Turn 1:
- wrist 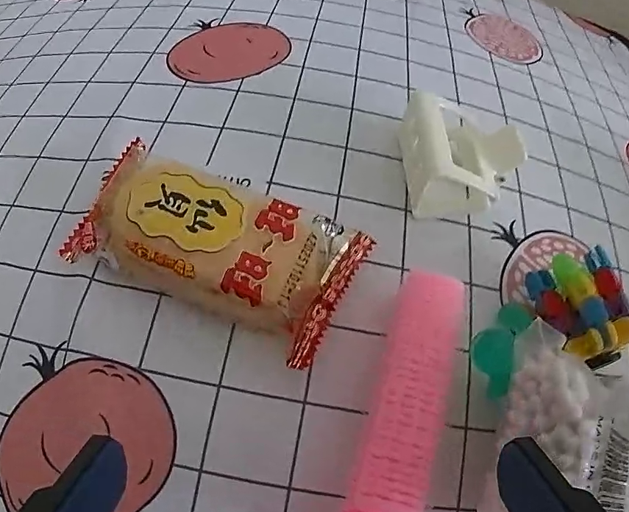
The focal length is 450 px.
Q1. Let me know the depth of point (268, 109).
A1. approximately 21.4 cm

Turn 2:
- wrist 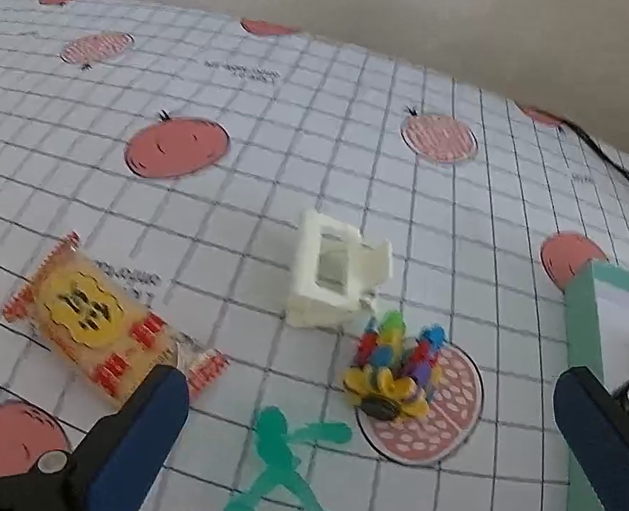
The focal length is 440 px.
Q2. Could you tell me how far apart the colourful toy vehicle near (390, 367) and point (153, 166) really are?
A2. approximately 19.1 cm

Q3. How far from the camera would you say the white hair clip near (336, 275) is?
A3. approximately 20.4 cm

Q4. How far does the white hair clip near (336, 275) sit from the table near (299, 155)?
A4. approximately 11.6 cm

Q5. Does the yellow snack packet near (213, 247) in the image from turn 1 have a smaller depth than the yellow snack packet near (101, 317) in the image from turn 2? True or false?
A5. true

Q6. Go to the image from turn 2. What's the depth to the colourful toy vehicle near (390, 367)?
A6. approximately 17.0 cm

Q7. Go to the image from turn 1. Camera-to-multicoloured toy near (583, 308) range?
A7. approximately 13.9 cm

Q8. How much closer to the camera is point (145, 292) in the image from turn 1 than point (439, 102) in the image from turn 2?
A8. 20.3 cm

